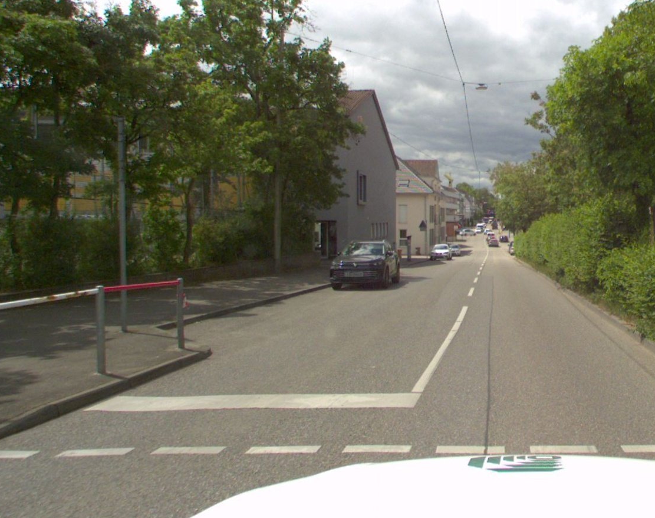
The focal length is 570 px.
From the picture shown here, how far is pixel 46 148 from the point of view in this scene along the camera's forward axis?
14.5 meters

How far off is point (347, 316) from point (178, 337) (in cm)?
336

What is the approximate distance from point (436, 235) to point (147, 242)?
60.7 metres

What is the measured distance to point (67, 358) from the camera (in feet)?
26.9

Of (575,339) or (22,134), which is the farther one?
(22,134)

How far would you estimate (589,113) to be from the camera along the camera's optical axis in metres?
11.0

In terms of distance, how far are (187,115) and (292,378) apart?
12.7 m

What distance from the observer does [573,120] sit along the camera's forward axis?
11.1 m

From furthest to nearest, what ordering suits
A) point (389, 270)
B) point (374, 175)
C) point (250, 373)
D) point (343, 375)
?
point (374, 175) → point (389, 270) → point (250, 373) → point (343, 375)

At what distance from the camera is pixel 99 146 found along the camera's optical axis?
16476 millimetres

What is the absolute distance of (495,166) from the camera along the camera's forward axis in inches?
2031

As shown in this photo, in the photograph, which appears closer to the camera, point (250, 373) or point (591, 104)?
point (250, 373)

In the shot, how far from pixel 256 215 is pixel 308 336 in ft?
58.4

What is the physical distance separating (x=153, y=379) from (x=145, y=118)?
1380 cm

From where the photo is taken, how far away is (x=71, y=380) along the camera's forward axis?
7008mm

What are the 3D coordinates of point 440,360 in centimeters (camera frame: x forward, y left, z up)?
(724, -144, -128)

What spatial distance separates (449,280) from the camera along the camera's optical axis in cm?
2177

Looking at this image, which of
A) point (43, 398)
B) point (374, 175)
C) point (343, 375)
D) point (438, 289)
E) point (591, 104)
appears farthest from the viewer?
point (374, 175)

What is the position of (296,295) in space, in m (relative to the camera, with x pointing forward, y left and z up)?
(17.71, 0.69, -1.03)

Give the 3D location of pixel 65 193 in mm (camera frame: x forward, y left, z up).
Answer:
(16314, 5862, 1579)

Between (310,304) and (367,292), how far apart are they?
10.8 ft

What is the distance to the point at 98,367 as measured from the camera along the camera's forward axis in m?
7.55

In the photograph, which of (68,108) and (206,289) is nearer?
(68,108)
